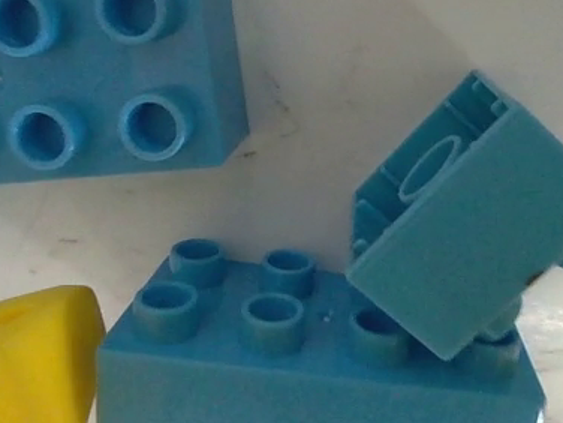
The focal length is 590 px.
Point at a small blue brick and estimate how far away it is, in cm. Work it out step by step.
Position in the image: (479, 201)
Opposite edges: (386, 313), (555, 138)
Apparent size = √((555 - 386)² + (313 - 138)²) = 243 px
Real size ≈ 3.1 cm
Distance from the camera = focal length × real size / apparent size = 590 × 3.1 / 243 = 7.5 cm
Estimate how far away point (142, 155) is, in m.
0.081
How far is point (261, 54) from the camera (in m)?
0.101
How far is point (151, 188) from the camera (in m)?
0.108
